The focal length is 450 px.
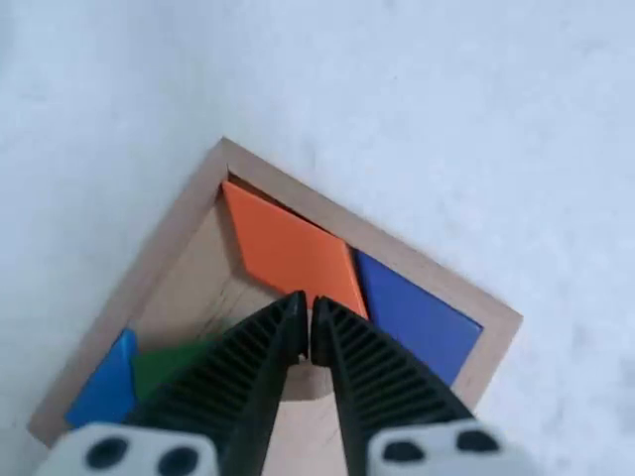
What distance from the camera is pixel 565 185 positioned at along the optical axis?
0.512ft

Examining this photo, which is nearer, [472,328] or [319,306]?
[319,306]

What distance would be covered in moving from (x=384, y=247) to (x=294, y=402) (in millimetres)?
60

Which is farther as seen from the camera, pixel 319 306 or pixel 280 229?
pixel 280 229

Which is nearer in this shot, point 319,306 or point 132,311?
point 319,306

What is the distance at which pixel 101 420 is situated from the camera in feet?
0.482

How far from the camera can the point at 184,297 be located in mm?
156

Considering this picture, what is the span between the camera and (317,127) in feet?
0.531

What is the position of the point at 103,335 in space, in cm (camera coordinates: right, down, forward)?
(-7.6, 3.3, 15.3)

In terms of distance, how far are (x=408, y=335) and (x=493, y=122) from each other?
8.1 cm

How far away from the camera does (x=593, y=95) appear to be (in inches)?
6.28

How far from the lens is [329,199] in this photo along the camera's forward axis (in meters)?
0.153

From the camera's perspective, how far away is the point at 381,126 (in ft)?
0.529

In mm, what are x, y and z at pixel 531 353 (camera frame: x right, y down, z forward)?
(68, 38, 150)

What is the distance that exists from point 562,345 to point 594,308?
17mm

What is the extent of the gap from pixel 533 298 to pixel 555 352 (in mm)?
19

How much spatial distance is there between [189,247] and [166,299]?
2.0 cm

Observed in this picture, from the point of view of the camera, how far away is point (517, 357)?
150 mm

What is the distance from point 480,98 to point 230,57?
0.304ft

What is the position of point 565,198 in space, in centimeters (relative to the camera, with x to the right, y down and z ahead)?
(8.2, -1.4, 15.6)

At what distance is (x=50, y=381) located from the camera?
0.509 ft
